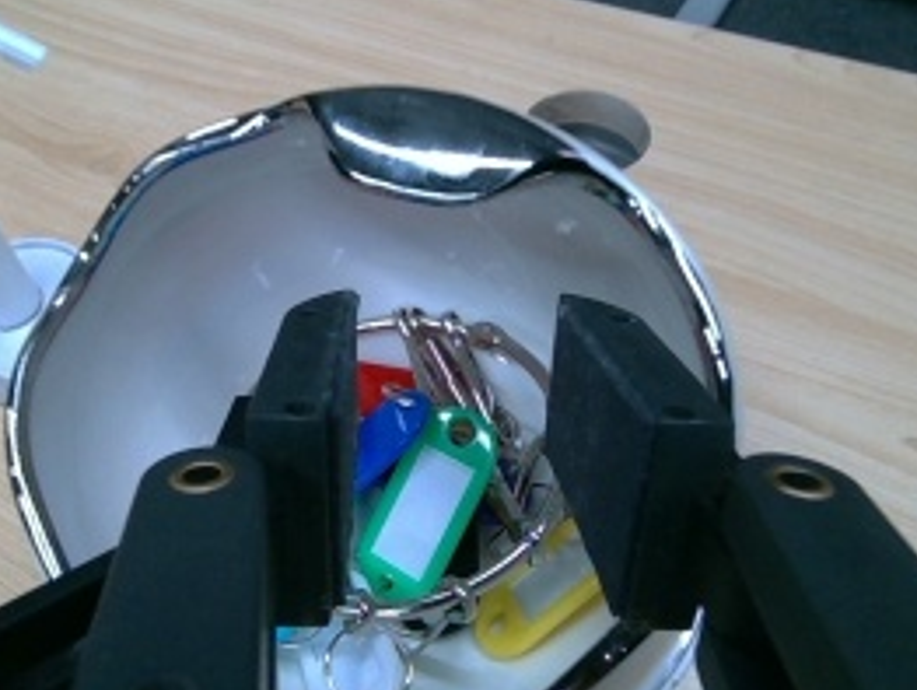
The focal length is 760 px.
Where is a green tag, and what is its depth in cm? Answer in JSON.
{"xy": [442, 471], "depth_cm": 17.6}
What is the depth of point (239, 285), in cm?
19.7
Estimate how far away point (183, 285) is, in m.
0.184
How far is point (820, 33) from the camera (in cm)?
127.0
